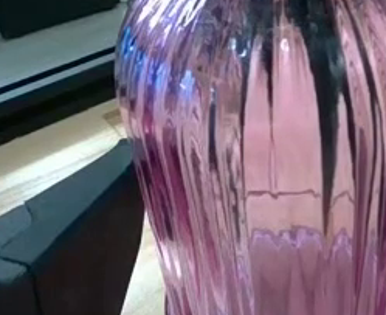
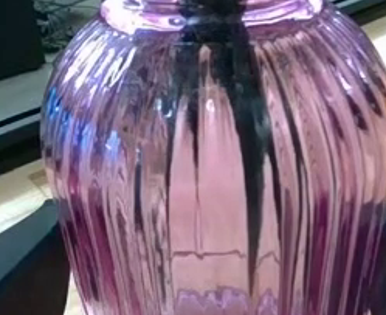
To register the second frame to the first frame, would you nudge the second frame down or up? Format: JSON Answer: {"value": "up"}
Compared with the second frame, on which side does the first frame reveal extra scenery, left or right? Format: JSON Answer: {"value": "left"}
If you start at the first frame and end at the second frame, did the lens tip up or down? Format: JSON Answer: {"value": "up"}
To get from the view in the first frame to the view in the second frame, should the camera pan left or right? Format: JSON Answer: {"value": "right"}
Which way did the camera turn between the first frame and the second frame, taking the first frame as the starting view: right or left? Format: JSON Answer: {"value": "right"}
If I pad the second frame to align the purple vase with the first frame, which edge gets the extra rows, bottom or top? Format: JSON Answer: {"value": "bottom"}
